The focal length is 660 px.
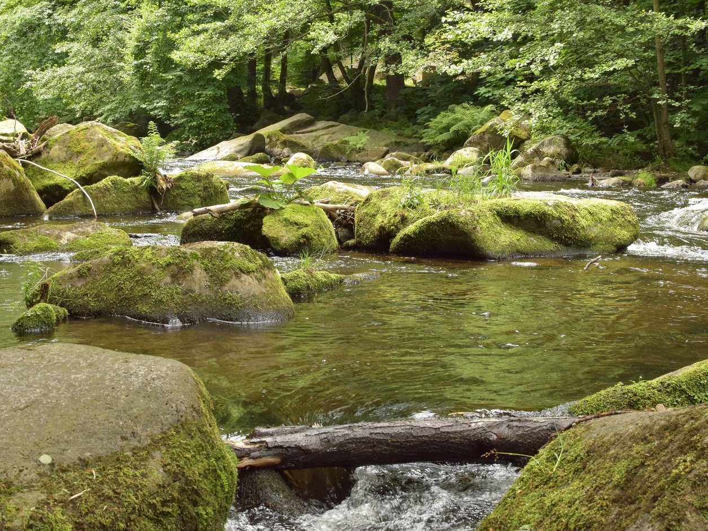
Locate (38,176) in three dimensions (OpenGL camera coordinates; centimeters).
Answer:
(-607, 172, -1274)

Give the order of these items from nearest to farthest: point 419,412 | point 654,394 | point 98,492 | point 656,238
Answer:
point 98,492, point 654,394, point 419,412, point 656,238

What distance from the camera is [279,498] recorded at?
273cm

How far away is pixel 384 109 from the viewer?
2939cm

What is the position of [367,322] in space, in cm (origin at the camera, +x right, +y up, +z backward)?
(11, -48, -554)

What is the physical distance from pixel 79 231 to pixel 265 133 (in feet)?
61.4

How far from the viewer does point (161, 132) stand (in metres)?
33.1

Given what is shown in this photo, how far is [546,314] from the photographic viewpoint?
5.81 m

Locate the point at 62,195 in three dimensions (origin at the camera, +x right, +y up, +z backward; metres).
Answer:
(-5.60, 1.34, -12.71)

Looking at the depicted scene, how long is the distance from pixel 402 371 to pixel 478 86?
81.0ft

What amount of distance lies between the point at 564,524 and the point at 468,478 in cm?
117

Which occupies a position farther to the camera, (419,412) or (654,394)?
(419,412)

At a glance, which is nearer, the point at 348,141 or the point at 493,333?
the point at 493,333

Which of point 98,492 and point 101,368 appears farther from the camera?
point 101,368

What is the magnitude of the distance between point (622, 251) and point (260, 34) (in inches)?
664

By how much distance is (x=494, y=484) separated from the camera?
2875mm

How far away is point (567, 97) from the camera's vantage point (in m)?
17.3

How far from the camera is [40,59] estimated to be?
30.6 meters

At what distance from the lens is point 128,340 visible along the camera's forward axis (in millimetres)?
4880

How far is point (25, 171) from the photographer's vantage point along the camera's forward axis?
1280cm

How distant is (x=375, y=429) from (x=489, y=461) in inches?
20.0

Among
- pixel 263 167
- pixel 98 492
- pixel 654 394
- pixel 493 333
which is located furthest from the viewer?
pixel 263 167

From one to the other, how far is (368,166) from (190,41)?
8457 mm
